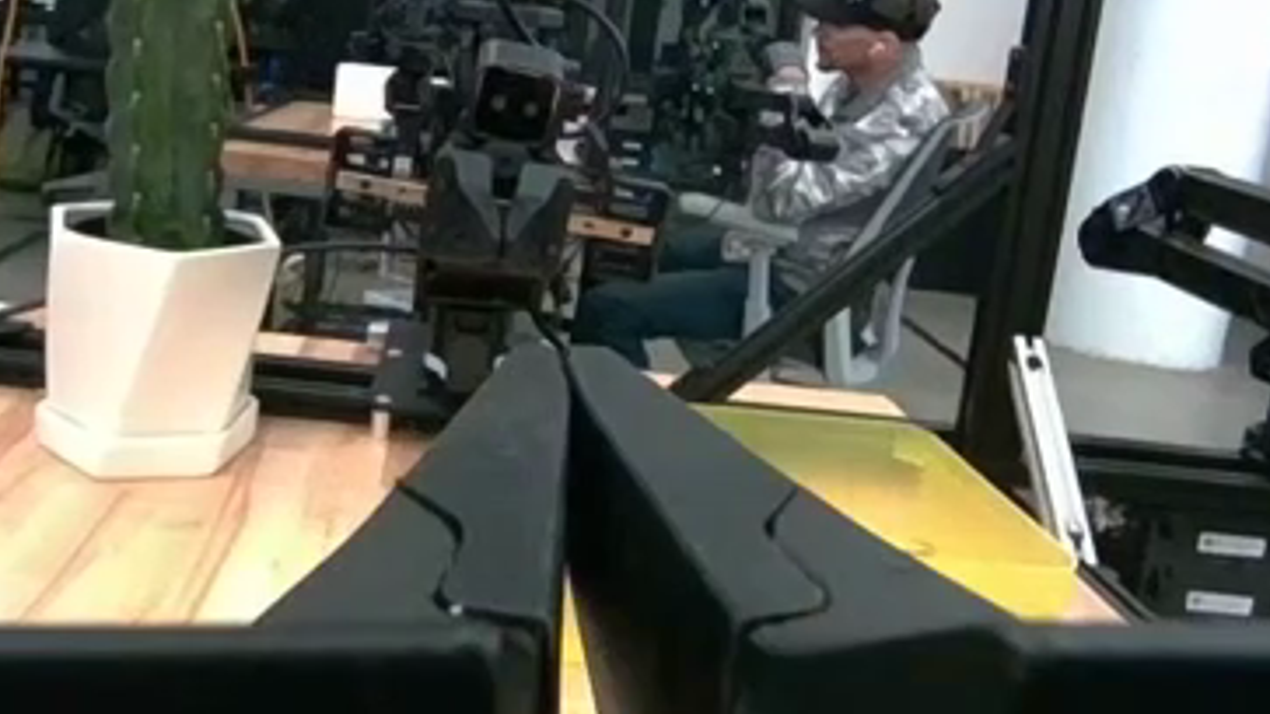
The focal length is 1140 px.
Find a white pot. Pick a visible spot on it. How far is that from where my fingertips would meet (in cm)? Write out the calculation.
Where the fingertips would meet: at (574, 402), depth ≈ 11.0 cm
White pot: at (148, 414), depth ≈ 64.6 cm
Forward = object depth − fingertip depth = 64.6 − 11.0 = 53.6 cm
Right of the fingertips ≈ -19.3 cm
Down from the fingertips ≈ 10.1 cm
Total distance = √(forward² + right² + down²) = √(53.6² + (-19.3)² + 10.1²) = 57.9 cm
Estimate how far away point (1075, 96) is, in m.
0.73
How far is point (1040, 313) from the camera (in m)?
0.75
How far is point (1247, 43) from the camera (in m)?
3.66
